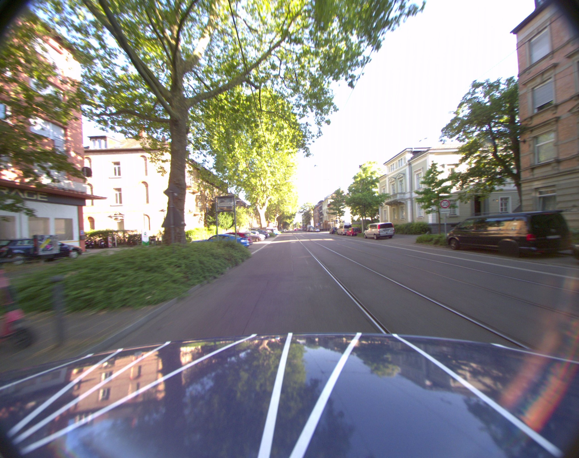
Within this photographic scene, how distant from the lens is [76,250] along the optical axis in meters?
13.6

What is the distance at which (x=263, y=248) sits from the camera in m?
20.0

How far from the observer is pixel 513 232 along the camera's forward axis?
907cm

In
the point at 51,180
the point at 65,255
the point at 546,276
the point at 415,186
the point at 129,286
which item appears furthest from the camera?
the point at 415,186

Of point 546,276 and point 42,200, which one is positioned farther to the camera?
point 42,200

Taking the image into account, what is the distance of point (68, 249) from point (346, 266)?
17148 millimetres

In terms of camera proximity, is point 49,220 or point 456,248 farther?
point 49,220

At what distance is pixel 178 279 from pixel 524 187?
21.8 metres

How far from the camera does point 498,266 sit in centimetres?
782

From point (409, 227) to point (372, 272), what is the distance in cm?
2150

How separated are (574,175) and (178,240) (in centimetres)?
2170

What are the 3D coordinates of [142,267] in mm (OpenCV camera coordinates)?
(-3638, 885, 4995)

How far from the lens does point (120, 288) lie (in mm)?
4364

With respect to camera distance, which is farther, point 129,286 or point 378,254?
point 378,254

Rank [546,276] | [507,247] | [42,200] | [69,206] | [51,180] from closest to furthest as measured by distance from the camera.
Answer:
1. [546,276]
2. [507,247]
3. [51,180]
4. [42,200]
5. [69,206]

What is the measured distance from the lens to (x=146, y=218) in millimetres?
27501

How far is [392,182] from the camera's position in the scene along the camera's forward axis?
1263 inches

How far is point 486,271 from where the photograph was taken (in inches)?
268

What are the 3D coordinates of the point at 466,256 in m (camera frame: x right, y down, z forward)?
(9.16, 1.31, 10.59)

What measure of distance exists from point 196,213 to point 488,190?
121 feet

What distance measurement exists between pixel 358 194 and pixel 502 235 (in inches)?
701

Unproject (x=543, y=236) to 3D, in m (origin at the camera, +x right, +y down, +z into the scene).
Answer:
(10.37, 0.20, 8.34)

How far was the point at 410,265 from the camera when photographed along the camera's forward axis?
27.1 ft
